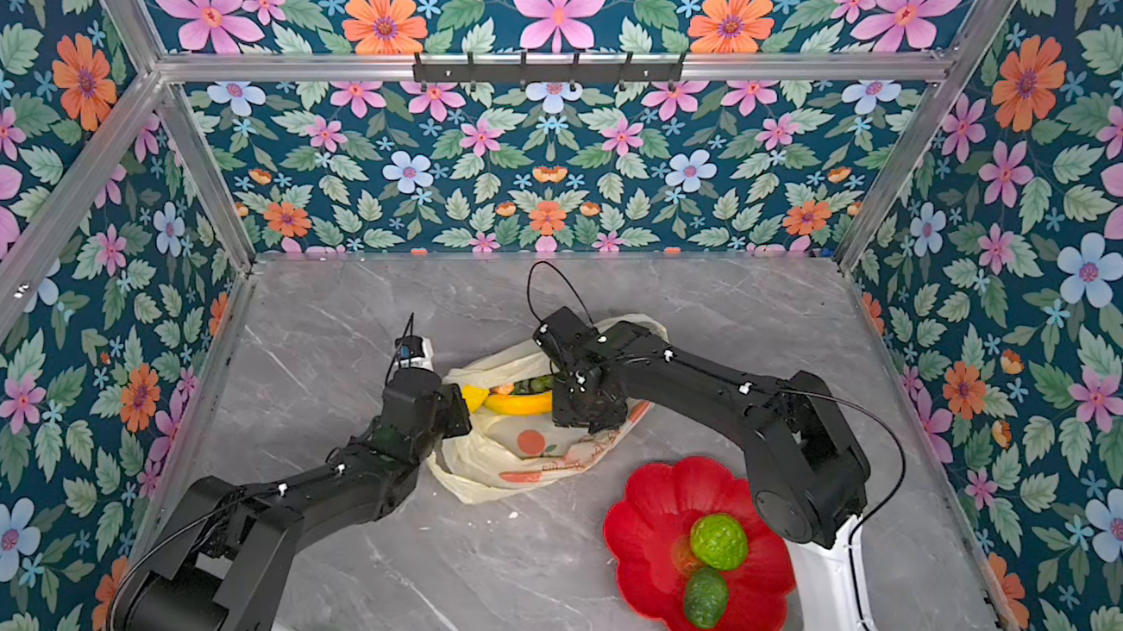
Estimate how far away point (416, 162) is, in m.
1.11
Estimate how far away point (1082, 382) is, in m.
0.77
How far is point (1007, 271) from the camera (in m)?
0.88
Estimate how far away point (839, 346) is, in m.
1.10
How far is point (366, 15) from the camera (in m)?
0.90
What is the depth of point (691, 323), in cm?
112.9
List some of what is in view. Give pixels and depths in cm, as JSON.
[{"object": "black hook rail", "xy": [630, 70], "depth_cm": 93.3}]
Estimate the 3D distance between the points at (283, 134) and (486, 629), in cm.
82.3
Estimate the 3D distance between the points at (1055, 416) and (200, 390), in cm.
127.0
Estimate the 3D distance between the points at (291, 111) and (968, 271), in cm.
108.0
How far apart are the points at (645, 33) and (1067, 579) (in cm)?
90.5
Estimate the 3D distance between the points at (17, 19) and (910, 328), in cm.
135.1
